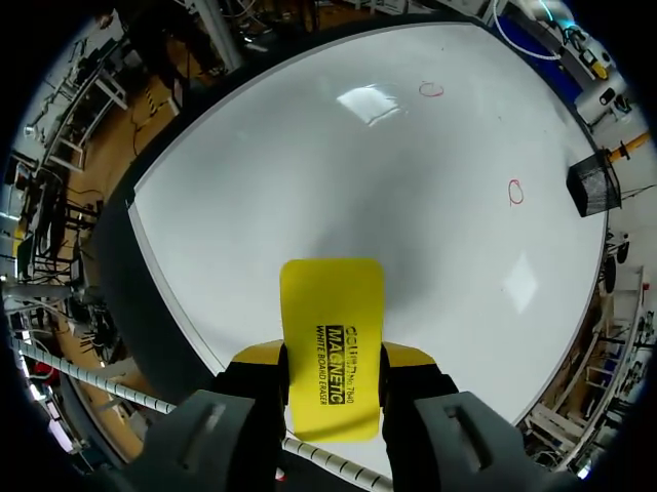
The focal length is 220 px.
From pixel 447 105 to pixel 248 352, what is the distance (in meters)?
0.295

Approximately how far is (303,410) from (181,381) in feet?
0.602

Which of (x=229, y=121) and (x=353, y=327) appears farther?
(x=229, y=121)

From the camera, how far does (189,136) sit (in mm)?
188

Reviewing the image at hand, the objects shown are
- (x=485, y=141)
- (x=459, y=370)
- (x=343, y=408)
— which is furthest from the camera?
(x=485, y=141)

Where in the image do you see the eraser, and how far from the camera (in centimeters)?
(331, 339), 8.8 centimeters

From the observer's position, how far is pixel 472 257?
0.553 ft

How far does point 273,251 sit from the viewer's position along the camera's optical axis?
0.172m

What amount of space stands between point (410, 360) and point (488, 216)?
6.75 inches

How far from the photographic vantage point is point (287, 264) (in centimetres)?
9.2

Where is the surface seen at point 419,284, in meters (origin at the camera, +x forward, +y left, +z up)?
(0.167, -0.070, -0.028)

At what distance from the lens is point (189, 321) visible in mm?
167

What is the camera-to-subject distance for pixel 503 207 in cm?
17.3

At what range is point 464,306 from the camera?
164mm

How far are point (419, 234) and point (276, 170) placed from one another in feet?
0.446

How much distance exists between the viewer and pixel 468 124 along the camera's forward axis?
18.4cm

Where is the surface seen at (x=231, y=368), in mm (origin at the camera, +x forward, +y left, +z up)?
(69, 40, -46)

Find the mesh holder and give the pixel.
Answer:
(587, 189)

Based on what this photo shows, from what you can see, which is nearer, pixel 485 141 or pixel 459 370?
pixel 459 370
